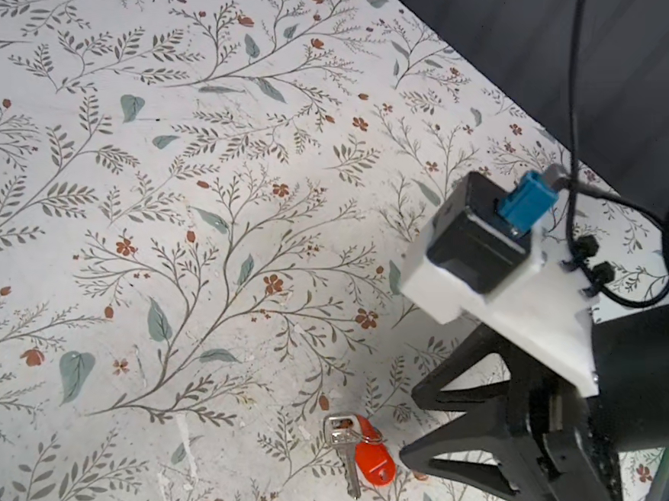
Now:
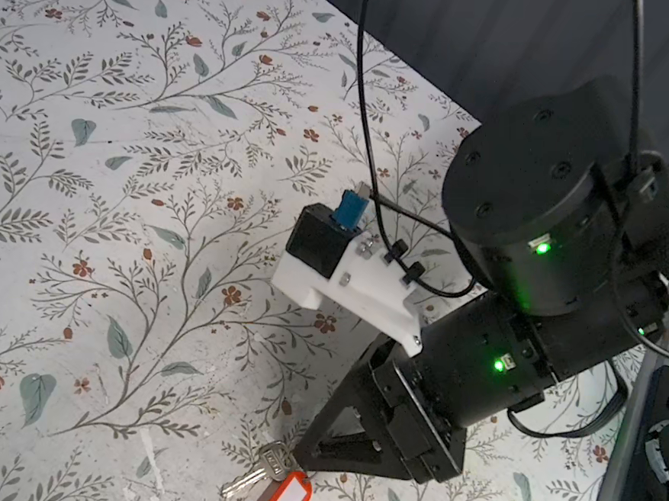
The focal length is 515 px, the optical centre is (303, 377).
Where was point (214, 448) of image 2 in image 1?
[250, 439]
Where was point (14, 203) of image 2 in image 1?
[60, 176]
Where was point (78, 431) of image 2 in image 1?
[115, 413]
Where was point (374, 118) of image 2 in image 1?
[425, 109]
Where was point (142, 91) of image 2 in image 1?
[192, 70]
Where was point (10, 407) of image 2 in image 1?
[49, 383]
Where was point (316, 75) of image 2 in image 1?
[368, 62]
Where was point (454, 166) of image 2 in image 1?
moved
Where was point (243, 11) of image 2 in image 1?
out of view
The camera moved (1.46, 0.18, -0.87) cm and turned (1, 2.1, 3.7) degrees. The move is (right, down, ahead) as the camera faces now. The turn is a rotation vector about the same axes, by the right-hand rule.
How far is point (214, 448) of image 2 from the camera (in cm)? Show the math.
Same point in image 1: (250, 439)
Lens distortion: small
Without the rotation = (250, 439) rotated by (-1, -2.1, -3.7) degrees = (235, 452)
Parallax in x = 235 - 214 = 21 px
Pixels from centre = 235 - 303 = -68 px
Depth = (focal length * move right - pixels from centre * move ahead) / parallax = (515 * 1.46 - (-68) * (-0.87)) / 21 = (751.9 - 59.16) / 21 = 692.74 / 21 = 33.0 cm
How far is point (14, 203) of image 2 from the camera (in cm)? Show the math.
Same point in image 1: (60, 176)
Lens distortion: small, but non-square pixels can throw off triangulation
Depth by eye: about 37.1 cm
